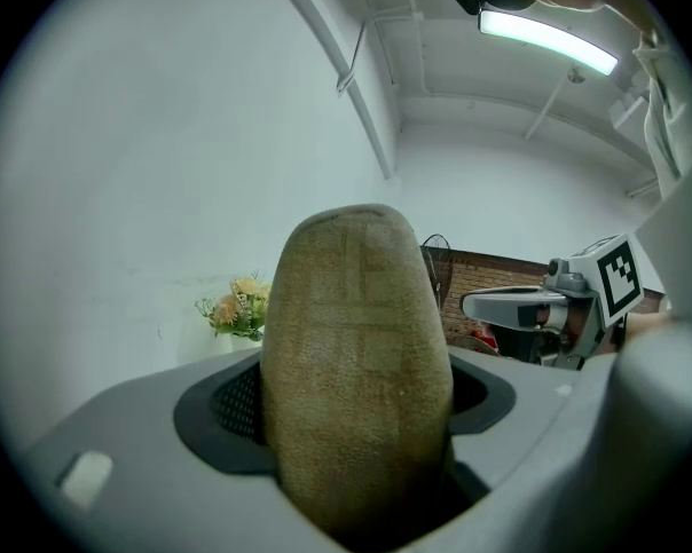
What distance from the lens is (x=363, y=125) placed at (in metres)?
0.926

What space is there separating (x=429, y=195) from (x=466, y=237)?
587 millimetres

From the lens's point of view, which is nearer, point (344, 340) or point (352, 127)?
point (344, 340)

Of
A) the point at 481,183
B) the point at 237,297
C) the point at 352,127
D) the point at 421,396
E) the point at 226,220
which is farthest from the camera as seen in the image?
the point at 481,183

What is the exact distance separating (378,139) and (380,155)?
187 mm

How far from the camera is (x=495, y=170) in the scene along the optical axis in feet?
4.301

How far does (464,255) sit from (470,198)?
2.049 ft

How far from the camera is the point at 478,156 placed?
1367 mm

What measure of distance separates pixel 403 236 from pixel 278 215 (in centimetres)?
50.7

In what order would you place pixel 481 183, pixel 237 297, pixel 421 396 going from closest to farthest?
1. pixel 421 396
2. pixel 237 297
3. pixel 481 183

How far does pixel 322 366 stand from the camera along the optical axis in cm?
6.7

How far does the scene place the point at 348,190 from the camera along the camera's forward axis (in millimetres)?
906

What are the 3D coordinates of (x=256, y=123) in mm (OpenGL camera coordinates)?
(-236, 396, -326)

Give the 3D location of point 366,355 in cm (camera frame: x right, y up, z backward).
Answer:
(0.8, -3.2, -6.7)

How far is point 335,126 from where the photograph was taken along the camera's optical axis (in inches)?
25.41

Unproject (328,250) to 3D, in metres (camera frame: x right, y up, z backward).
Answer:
(-0.008, 0.012, -0.081)

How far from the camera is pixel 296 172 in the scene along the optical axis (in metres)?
0.514

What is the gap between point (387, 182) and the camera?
171.2cm

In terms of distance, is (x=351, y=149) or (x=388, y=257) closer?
(x=388, y=257)

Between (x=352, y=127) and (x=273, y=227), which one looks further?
(x=352, y=127)

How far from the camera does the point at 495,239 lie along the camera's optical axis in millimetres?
1387

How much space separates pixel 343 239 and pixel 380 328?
0.044 m

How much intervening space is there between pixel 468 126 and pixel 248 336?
2710 mm
